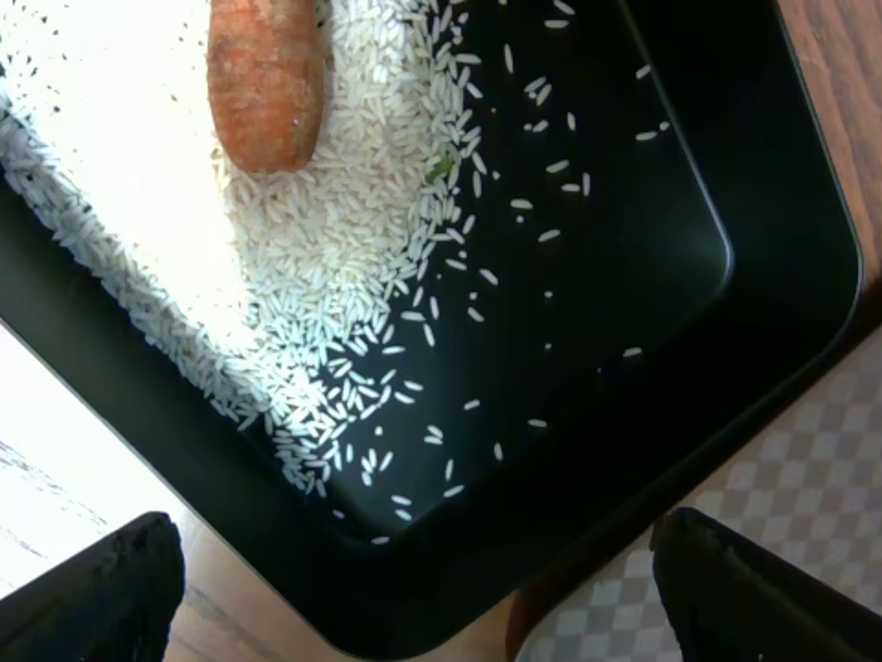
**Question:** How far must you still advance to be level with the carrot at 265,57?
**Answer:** 7.2 cm

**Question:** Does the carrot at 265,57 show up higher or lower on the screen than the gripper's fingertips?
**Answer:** Higher

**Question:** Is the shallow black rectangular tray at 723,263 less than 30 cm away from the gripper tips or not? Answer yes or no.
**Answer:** Yes

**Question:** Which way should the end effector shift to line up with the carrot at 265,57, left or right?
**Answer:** Left

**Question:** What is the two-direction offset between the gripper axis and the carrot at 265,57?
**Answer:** Left 3.2 cm, up 6.9 cm

